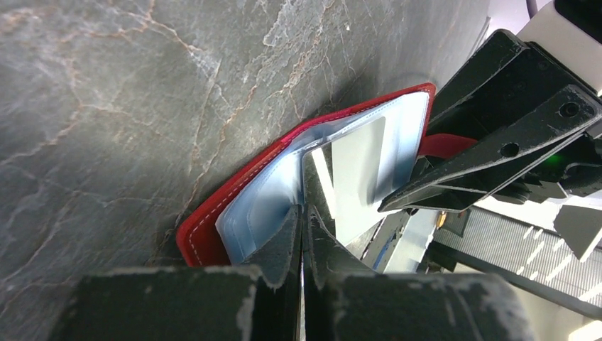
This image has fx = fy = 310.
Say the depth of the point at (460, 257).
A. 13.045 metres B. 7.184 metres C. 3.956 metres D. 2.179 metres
C
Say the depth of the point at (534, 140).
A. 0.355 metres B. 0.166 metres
B
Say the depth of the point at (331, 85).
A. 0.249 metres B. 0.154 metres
B
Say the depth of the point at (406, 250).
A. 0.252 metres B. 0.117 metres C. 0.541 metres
C
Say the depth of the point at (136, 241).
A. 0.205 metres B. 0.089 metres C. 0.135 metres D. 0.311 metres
B
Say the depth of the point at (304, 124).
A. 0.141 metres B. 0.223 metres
A
